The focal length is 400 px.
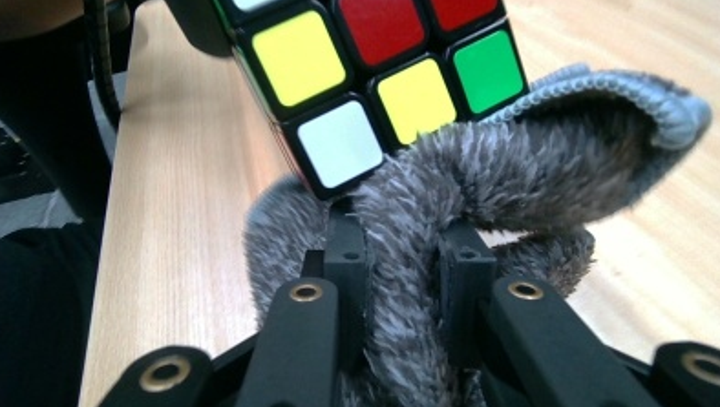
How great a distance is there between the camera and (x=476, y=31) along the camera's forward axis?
0.089 metres

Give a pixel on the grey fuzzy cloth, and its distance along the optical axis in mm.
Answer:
(508, 176), 90 mm

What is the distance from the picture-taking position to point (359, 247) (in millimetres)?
81

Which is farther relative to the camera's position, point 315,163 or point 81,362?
point 81,362

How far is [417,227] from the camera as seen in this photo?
0.086m

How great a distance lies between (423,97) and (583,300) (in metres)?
0.132

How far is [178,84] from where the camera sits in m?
0.310

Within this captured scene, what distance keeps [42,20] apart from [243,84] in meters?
0.130

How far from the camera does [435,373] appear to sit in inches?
3.06

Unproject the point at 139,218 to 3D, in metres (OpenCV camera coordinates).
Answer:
(-0.124, 0.008, 0.222)

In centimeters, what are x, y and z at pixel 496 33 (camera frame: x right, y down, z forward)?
(3.1, -3.9, 9.0)

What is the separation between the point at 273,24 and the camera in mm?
98

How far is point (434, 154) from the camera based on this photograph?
8.9cm

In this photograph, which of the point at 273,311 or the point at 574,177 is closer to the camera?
the point at 273,311

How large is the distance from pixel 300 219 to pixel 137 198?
7.00 inches

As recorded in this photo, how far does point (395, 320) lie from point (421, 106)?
1.89 inches

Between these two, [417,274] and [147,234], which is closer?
[417,274]

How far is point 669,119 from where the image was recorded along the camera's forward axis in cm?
7.9
